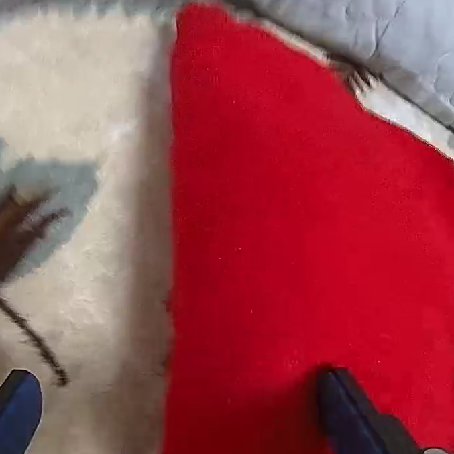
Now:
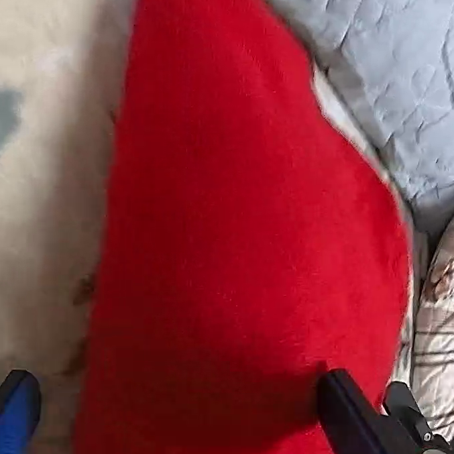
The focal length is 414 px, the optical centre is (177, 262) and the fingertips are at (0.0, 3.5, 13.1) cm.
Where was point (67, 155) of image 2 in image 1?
[142, 201]
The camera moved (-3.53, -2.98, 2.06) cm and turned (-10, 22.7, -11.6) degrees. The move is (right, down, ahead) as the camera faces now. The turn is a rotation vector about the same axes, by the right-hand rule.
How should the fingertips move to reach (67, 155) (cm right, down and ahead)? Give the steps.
In image 1: (142, 201)
Lens distortion: small
With the camera's turn undone = (142, 201) rotated by (10, -22.7, 11.6) degrees = (-20, 86)
Shift in x = -20 − 67 = -87 px
Pixels from centre = -20 − 177 = -197 px
Depth = (focal length × move right − pixels from centre × move ahead) / shift = (414 × (-3.53) − (-197) × 2.06) / (-87) = (-1461.42 − (-405.82)) / (-87) = -1055.6 / (-87) = 12.1 cm
Right of the camera ≈ -3.4 cm
Down from the camera ≈ -3.3 cm
Offset = (right, down, depth) − fingertips = (-3.4, -3.3, 12.1) − (0.0, 3.5, 13.1) = (-3.4, -6.8, -1.0) cm
Between the fingers? no
